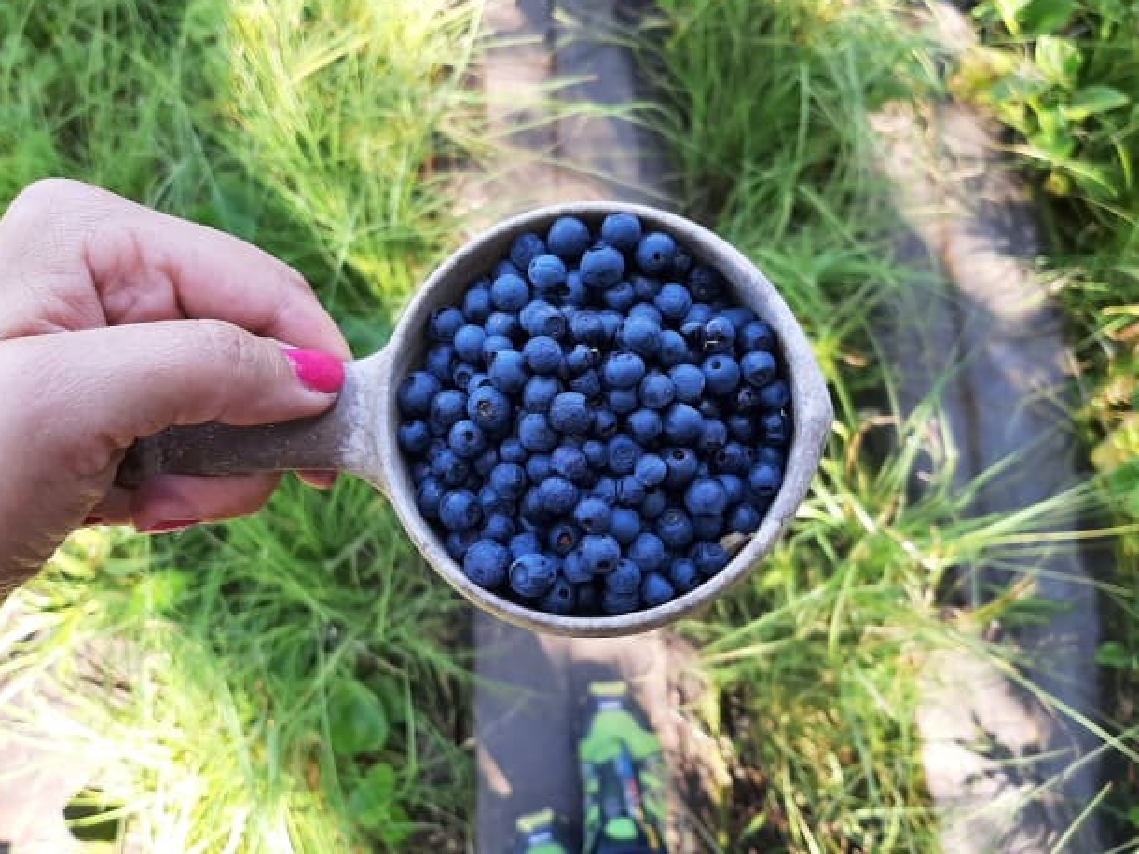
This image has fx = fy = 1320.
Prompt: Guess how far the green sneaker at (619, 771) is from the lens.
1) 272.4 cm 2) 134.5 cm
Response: 2)

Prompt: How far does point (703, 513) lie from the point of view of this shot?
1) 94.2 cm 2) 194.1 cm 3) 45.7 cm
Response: 1)

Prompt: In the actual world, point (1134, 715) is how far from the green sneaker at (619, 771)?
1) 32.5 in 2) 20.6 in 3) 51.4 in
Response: 2)

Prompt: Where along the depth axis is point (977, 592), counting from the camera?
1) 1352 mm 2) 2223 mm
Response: 1)

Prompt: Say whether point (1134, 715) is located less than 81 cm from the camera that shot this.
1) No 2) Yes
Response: 1)

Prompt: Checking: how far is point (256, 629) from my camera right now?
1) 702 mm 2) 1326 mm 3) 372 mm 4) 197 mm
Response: 2)

